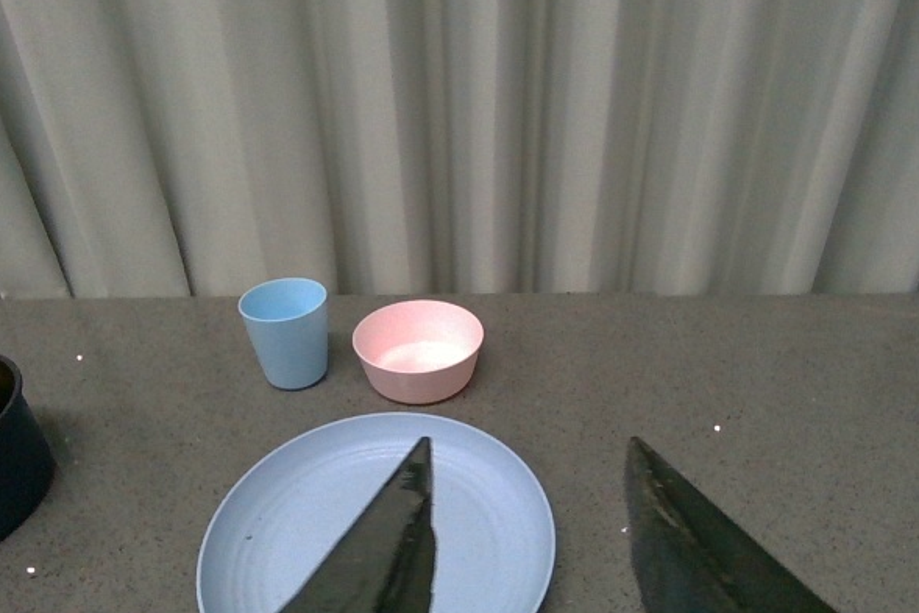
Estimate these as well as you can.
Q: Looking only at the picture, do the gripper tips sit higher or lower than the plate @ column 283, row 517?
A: higher
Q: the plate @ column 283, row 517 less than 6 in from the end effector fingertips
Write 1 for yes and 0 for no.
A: 0
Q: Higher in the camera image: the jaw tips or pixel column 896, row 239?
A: pixel column 896, row 239
